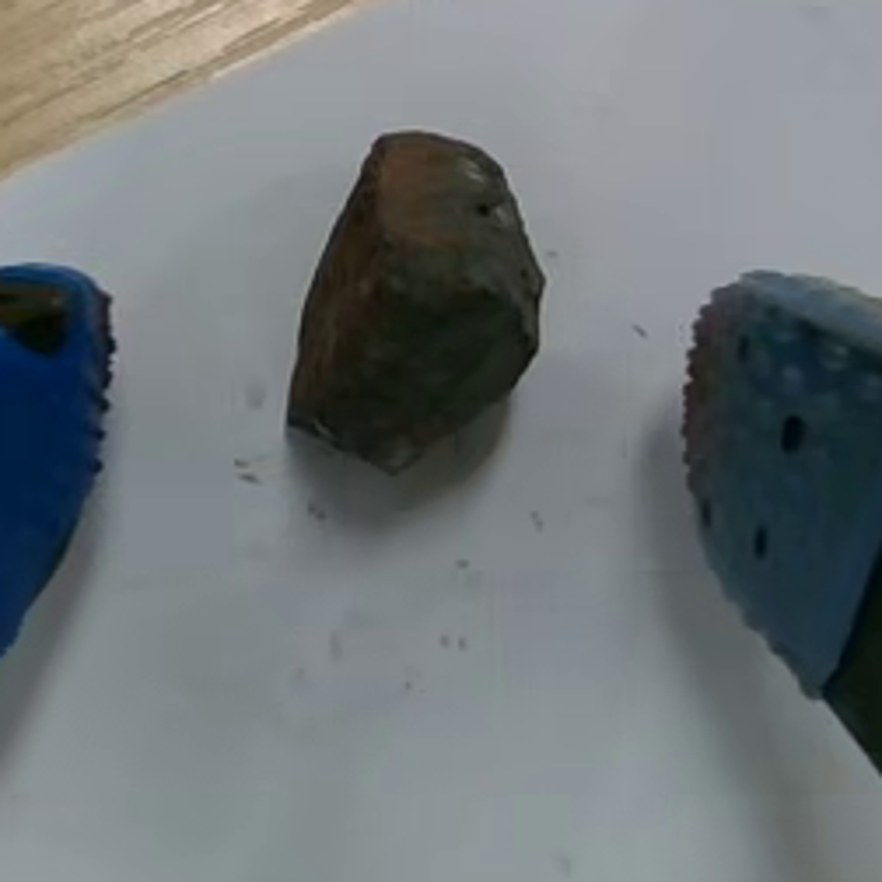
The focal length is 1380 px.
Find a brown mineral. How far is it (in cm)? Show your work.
Pixel: (411, 302)
Endpoints: (364, 459), (489, 158)
Size in pixels = √((489 - 364)² + (459 - 158)²) = 326 px
Physical size ≈ 2.7 cm
Distance = focal length × physical size / size in pixels = 1380 × 2.7 / 326 = 11.4 cm
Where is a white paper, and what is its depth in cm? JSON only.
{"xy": [516, 855], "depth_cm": 11.9}
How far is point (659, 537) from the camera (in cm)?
12.3
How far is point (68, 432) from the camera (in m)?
0.12
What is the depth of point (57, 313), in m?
0.12
